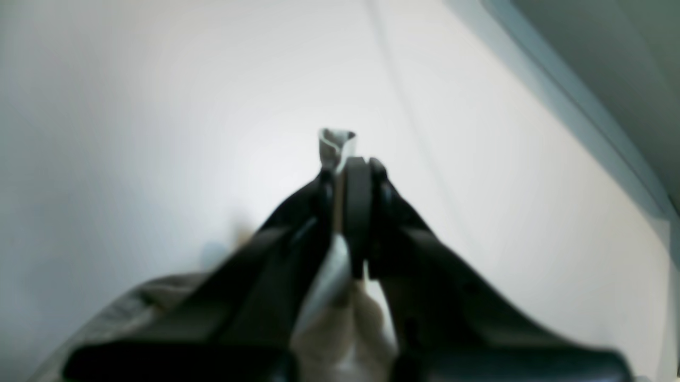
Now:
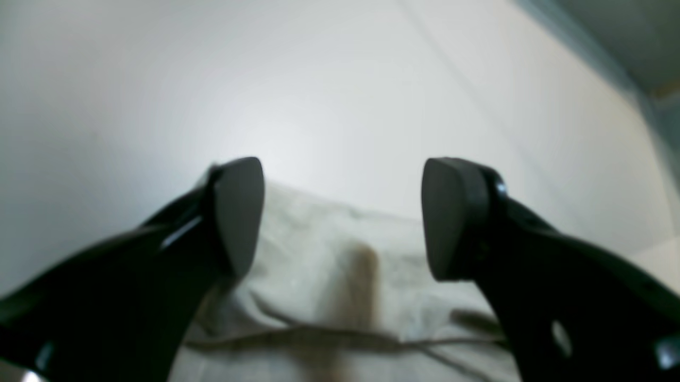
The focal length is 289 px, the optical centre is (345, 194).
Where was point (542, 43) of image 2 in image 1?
[565, 161]
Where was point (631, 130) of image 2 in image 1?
[651, 274]
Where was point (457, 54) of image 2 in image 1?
[449, 172]
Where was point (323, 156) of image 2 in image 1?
hidden
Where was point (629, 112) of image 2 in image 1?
[656, 251]
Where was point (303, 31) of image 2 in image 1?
[271, 139]
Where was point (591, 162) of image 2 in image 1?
[581, 314]
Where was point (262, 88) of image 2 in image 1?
[199, 204]
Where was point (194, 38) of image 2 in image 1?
[147, 144]
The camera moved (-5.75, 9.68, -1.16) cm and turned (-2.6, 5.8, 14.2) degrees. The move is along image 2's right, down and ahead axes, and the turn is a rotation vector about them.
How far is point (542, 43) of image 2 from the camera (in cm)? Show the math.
Same point in image 1: (565, 161)
Lens distortion: small
Corrected for the turn = (565, 161) rotated by (2.6, -5.8, -14.2) degrees = (509, 104)
Disparity in y = 104 - 43 = 61 px
Pixels from centre = 104 - 194 = -90 px
Depth = (focal length · move down - pixels from centre · move ahead) / disparity = (289 · 9.68 - (-90) · (-1.16)) / 61 = (2797.52 - 104.4) / 61 = 2693.12 / 61 = 44.1 cm
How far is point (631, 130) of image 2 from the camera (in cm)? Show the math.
Same point in image 1: (651, 274)
Lens distortion: too large to triangulate
Depth by eye ≈ 47.1 cm
